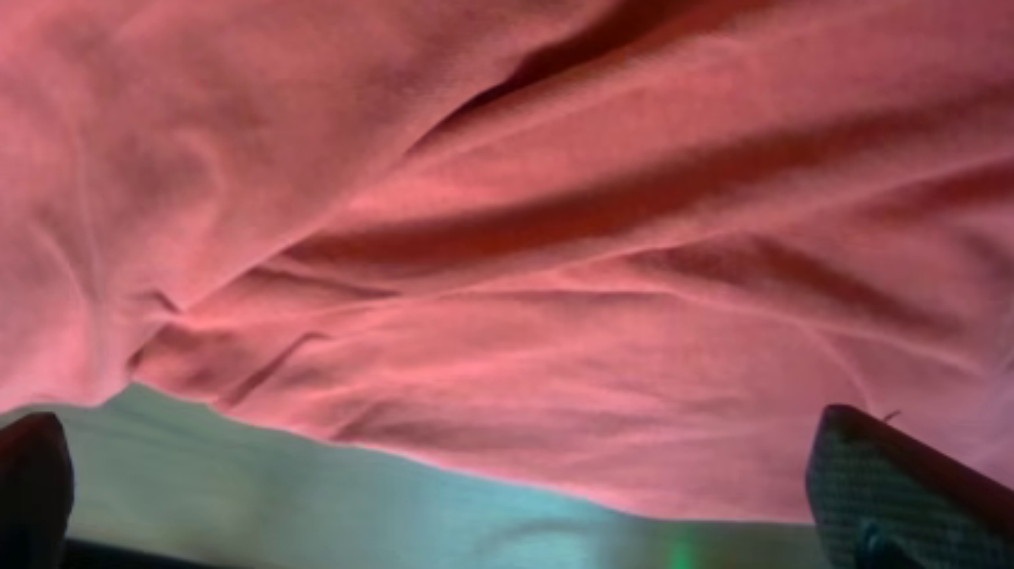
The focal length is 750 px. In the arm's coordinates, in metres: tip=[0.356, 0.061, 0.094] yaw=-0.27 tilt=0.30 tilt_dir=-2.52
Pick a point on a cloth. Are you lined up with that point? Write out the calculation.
Cloth: at (528, 130)
Going straight down, the gripper lands at: (521, 75)
Offset right in the picture ≈ 0.003 m
Offset up in the picture ≈ -0.016 m
Picture right, in the arm's axes = (cos(yaw), sin(yaw)) = (cos(-0.27), sin(-0.27)) = (0.964, -0.267)
Picture up, in the arm's axes = (-sin(yaw), cos(yaw)) = (0.267, 0.964)
Move = offset right × picture right + offset up × picture up = 0.003 × (0.964, -0.267) + (-0.016) × (0.267, 0.964) = (-0.001, -0.016) m
Target = tip + move = (0.356, 0.061) + (-0.001, -0.016) = (0.355, 0.045) m
Length of the move = √((-0.001)² + (-0.016)²) = 0.016 m
Lined up (within 0.02 m)? 0.016 < 0.02, so yes
